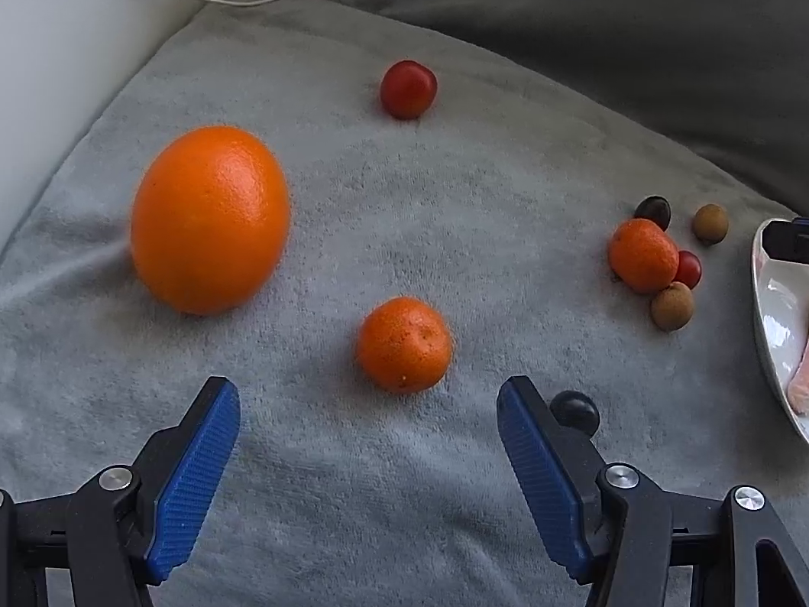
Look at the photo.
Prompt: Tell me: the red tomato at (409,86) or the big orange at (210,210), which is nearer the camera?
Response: Should be the big orange.

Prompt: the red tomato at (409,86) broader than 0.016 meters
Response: Yes

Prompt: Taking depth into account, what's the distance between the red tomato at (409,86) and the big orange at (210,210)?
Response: ~14.2 centimeters

